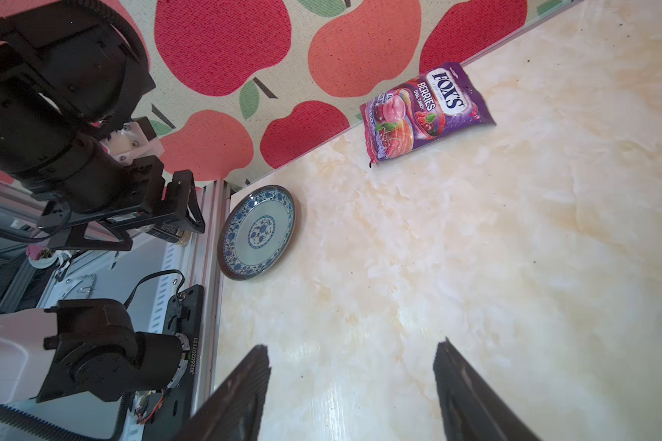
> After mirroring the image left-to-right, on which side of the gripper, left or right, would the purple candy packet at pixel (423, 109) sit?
Left
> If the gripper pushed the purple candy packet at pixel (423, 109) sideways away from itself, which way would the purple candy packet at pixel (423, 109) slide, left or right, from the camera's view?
Right
